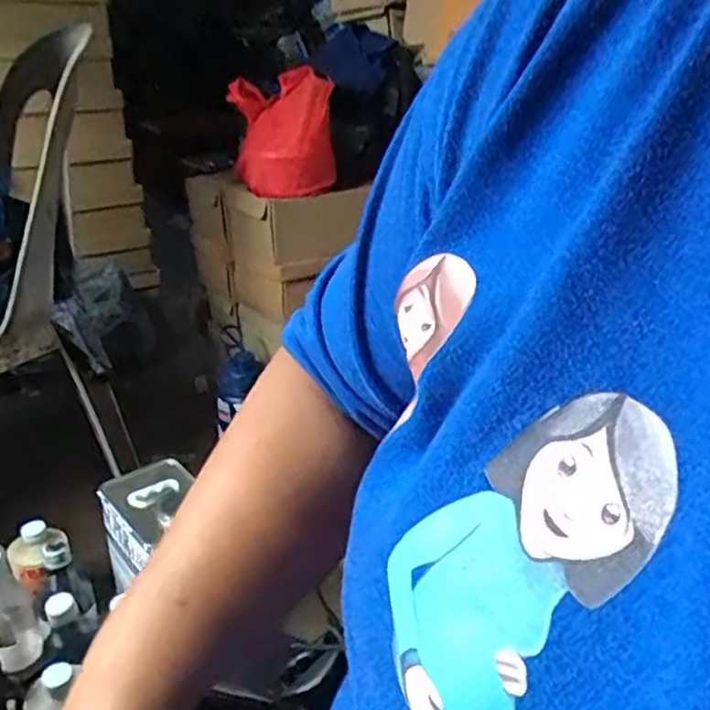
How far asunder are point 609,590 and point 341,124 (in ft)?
3.462

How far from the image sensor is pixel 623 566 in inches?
6.08

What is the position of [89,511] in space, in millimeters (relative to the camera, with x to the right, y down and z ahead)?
(-551, 326, 1466)

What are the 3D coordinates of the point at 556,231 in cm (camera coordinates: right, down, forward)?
(5.6, -3.5, 19.7)

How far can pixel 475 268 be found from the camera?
220 mm

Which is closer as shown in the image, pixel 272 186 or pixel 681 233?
pixel 681 233

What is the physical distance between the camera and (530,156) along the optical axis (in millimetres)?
206

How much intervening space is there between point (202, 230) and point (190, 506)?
39.55 inches

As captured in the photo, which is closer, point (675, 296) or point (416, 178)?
point (675, 296)

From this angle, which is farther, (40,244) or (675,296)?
(40,244)

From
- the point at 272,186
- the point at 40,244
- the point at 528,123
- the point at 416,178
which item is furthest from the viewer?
the point at 272,186

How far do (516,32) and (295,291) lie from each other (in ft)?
3.028

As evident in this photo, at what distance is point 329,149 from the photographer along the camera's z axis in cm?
111.6

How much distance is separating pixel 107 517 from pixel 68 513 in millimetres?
643

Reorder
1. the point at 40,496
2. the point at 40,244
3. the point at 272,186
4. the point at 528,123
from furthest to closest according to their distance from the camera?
the point at 40,496
the point at 272,186
the point at 40,244
the point at 528,123

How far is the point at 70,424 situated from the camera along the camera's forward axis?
58.06 inches

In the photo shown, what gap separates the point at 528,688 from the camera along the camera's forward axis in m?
0.156

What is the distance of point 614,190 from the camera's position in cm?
18.3

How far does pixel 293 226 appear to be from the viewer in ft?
3.623

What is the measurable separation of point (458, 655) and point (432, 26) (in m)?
1.136

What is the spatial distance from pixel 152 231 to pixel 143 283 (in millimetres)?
161

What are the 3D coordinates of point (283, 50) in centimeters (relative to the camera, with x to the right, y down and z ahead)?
(-27.7, -117.5, 272.8)

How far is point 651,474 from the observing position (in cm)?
15.7
